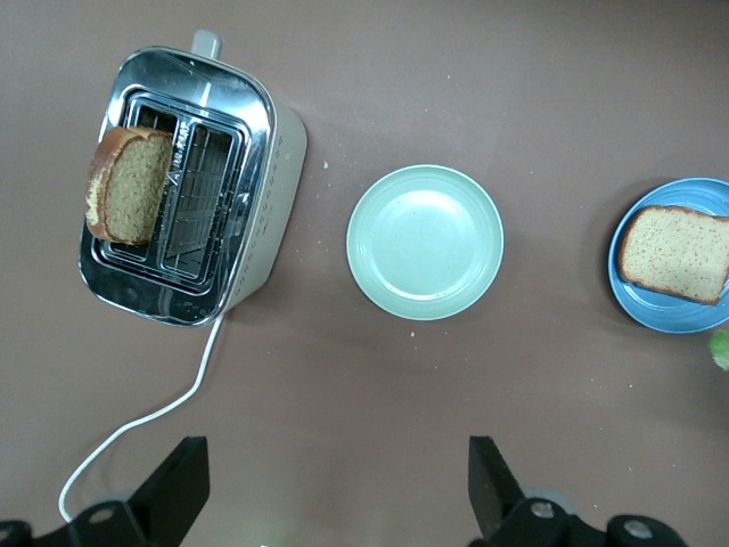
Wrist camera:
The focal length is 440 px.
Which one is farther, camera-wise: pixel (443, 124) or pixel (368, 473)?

Pixel (368, 473).

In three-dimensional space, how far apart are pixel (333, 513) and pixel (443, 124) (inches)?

22.8 inches.

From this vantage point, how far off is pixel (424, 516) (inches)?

26.0 inches.

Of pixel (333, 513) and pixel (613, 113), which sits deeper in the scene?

Pixel (333, 513).

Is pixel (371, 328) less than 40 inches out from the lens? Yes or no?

Yes.

